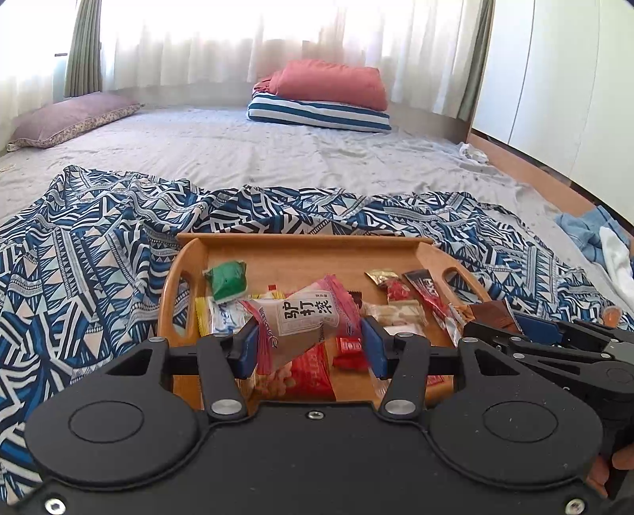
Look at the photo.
**Question:** Suppose the lens faces south horizontally: is the blue patterned cloth @ (x=86, y=258) more to the west or east of the image centre?
**Answer:** East.

**Question:** Could the robot's hand less easily wrap fully around the green packet @ (x=228, y=277) than around the red pillow @ (x=307, y=79)?
**Answer:** No.

**Question:** Hooking the blue patterned cloth @ (x=86, y=258) and towing it rightward across the picture would take it which way, toward the centre or away from the centre?
**Answer:** Toward the centre.

